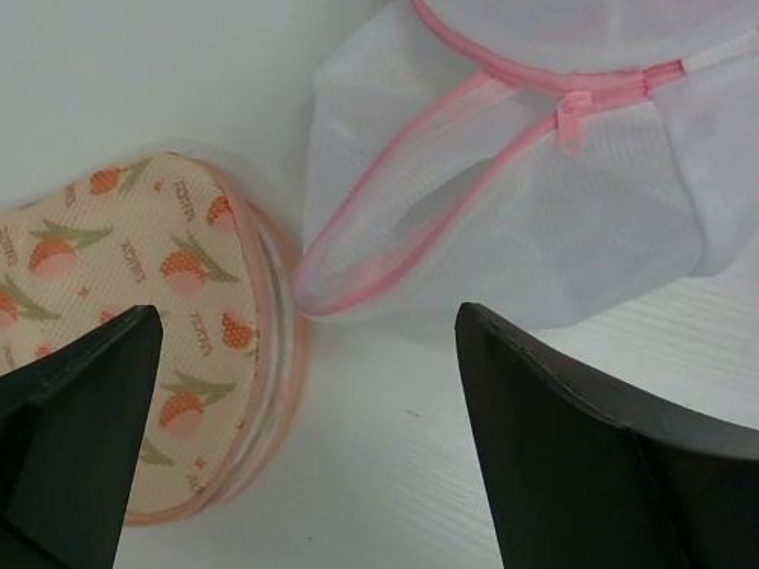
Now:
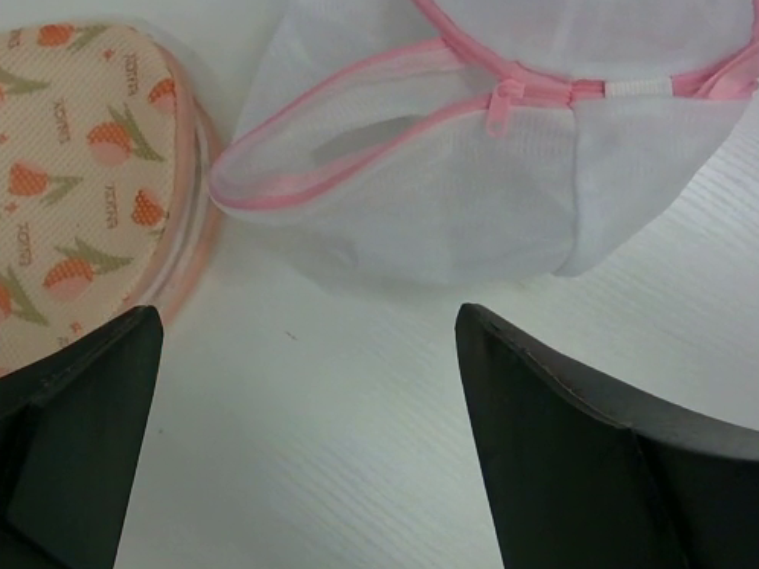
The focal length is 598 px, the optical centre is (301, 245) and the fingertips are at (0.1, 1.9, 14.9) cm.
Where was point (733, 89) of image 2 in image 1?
out of view
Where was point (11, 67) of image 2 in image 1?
[74, 223]
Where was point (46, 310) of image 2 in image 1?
[168, 450]
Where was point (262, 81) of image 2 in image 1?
[315, 176]
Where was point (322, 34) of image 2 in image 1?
[361, 105]
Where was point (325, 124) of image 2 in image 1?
[393, 200]
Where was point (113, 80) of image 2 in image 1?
[169, 210]
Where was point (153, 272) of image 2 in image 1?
[258, 393]
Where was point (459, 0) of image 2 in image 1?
[491, 28]
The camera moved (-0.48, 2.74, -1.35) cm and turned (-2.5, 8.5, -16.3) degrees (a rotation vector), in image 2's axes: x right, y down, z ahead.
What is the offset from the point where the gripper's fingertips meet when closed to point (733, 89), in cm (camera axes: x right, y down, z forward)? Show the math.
Same point in image 1: out of view, so can't triangulate
Depth ≈ 22.7 cm
Right of the camera ≈ 16.7 cm
Down from the camera ≈ -6.0 cm
From the fingertips = (right, down, depth) - fingertips = (16.7, -6.0, 22.7) - (0.1, 1.9, 14.9) = (16.6, -7.9, 7.8) cm
Between the fingers? no
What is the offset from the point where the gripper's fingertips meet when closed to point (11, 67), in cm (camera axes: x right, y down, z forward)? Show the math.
Same point in image 1: (74, 223)
Lens distortion: small
With the camera's turn undone = (74, 223) rotated by (2.5, -8.5, 16.3) degrees = (-14, 114)
Parallax in y = 114 - 67 = 47 px
Pixels from centre = 114 - 245 = -131 px
Depth = (focal length × move down - pixels from centre × move ahead) / parallax = (598 × 2.74 - (-131) × (-1.35)) / 47 = (1638.52 - 176.85) / 47 = 1461.67 / 47 = 31.1 cm
Right of the camera ≈ -15.3 cm
Down from the camera ≈ -9.3 cm
From the fingertips = (right, down, depth) - fingertips = (-15.3, -9.3, 31.1) - (0.1, 1.9, 14.9) = (-15.4, -11.2, 16.2) cm
Between the fingers? no
